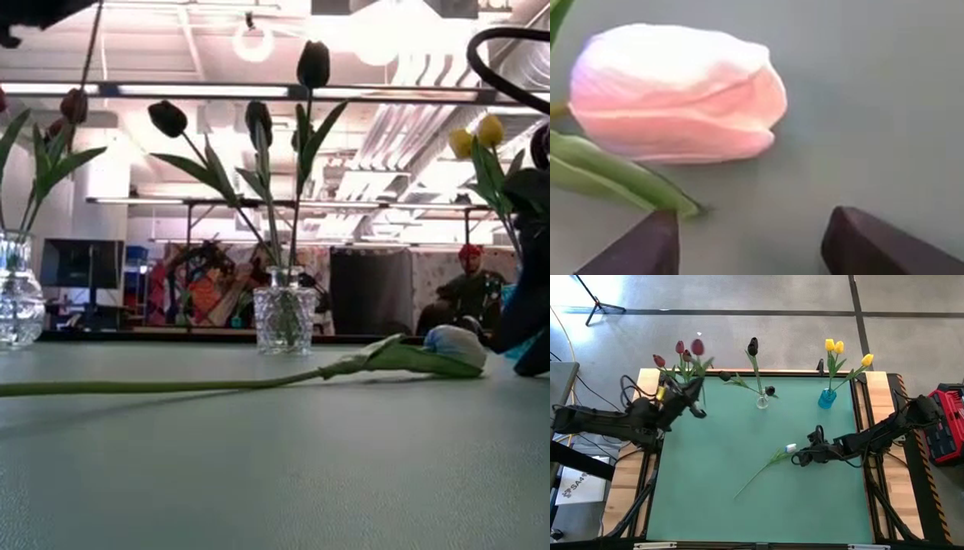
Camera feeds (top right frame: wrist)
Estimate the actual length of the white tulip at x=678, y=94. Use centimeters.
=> 4cm.
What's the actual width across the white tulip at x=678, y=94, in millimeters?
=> 26mm.
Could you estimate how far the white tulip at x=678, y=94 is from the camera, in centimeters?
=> 10cm.
